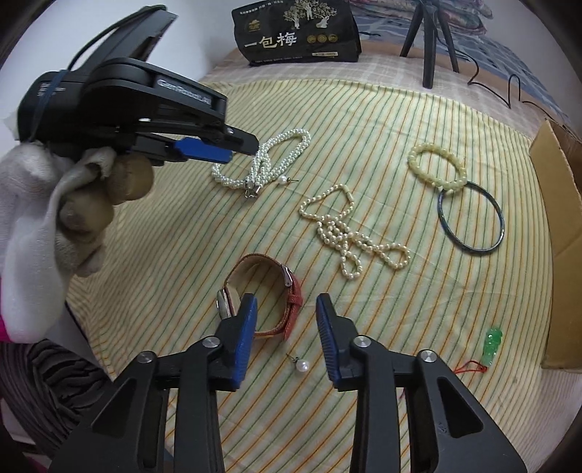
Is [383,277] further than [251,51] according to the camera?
No

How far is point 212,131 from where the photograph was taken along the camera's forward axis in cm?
13.0

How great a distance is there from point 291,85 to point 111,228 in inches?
13.48

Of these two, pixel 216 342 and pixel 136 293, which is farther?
pixel 136 293

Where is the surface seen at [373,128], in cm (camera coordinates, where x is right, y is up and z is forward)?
(9.1, 11.8, 20.0)

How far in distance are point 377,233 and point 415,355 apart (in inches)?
3.62

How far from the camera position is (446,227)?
0.463 ft

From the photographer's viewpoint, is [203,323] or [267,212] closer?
[203,323]

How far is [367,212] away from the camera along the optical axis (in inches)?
6.52

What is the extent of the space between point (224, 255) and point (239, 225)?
29 mm

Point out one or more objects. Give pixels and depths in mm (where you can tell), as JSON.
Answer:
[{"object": "black printed bag", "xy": [296, 33]}, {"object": "green pendant", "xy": [491, 345]}, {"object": "cardboard box", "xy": [559, 203]}, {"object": "beaded cream bracelet", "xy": [436, 168]}, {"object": "striped cloth", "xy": [363, 116], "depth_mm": 212}, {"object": "dark bangle", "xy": [470, 217]}]

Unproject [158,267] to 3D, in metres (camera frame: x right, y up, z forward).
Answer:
(-0.129, -0.026, 0.200)

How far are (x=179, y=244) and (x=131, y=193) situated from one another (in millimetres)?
108

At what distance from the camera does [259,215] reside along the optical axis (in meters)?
0.191

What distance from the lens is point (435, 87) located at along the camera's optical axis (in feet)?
0.711

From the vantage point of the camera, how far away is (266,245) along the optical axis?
17.8cm

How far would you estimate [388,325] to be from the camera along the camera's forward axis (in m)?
0.129

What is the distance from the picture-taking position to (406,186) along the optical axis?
0.539 feet
